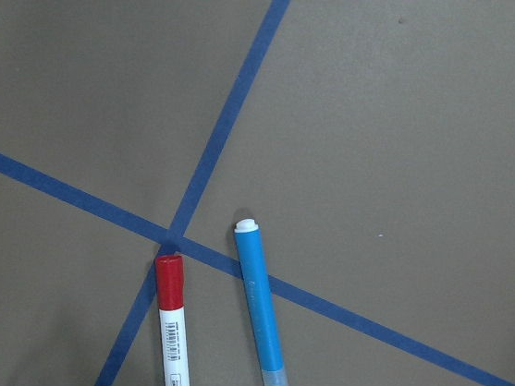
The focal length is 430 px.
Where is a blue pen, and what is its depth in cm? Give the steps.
Pixel: (248, 239)
Edges: (252, 322), (274, 318)
Size in pixels = √((274 - 252)² + (322 - 318)²) = 22 px
Actual size ≈ 1.4 cm
Distance = focal length · actual size / size in pixels = 430 · 1.4 / 22 = 27.4 cm
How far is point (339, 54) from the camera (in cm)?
26.7
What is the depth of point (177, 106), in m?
0.26
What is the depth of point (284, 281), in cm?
28.0
